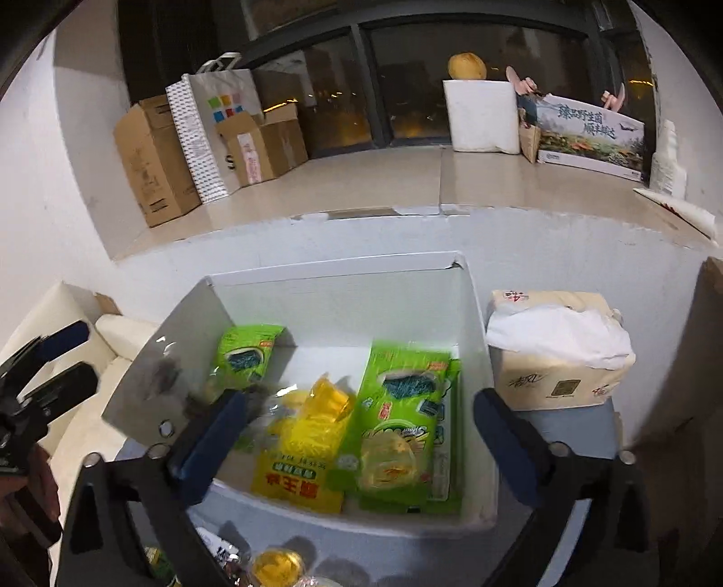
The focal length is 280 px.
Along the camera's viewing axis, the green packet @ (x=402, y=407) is 21 centimeters out.
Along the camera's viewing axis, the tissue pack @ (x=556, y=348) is 16 centimeters out.
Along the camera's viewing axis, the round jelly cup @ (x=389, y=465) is 18 centimeters out.
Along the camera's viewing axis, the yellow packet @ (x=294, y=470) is 20 centimeters out.
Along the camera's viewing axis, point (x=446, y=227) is 30 centimeters out.
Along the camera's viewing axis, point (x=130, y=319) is 78 centimeters out.
